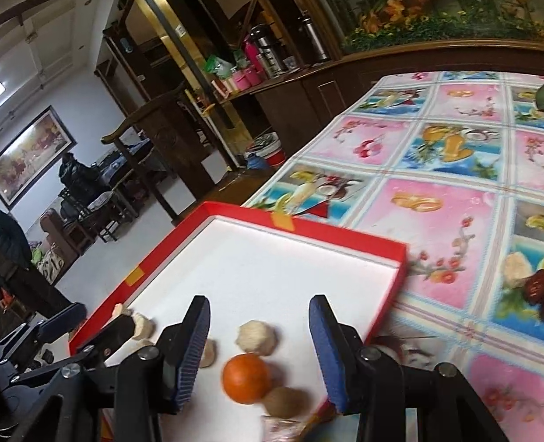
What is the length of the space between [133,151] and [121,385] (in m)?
3.99

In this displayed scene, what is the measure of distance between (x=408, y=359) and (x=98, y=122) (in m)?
5.44

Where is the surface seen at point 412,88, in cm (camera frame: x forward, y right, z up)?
(43.2, 27.7, 26.2)

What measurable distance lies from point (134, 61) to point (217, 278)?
3.86 meters

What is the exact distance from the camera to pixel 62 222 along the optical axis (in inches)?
133.28

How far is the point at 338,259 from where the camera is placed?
0.22 m

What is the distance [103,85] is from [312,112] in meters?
4.66

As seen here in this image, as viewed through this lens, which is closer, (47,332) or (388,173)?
(47,332)

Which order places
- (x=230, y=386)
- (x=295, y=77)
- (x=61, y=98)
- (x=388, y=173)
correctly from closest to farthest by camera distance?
(x=230, y=386)
(x=388, y=173)
(x=295, y=77)
(x=61, y=98)

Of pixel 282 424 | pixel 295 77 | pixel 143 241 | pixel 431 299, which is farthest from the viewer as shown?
pixel 143 241

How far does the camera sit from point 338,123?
1.414 ft

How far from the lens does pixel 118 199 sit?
316.8 cm

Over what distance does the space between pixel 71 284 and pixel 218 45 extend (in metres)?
3.34

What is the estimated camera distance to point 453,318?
0.461 feet

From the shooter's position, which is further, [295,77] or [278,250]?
[295,77]

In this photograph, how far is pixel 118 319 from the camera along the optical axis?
162mm

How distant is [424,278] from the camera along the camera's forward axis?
176mm

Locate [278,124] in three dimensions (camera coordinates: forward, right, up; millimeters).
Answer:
(1698, 45, 631)

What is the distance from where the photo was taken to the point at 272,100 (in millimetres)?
1568

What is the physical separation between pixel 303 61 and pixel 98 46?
3.64 meters

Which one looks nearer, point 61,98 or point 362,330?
point 362,330

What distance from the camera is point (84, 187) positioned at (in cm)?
275.5

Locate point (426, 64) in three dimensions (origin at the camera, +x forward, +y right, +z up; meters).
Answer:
(0.910, 0.696, 0.702)
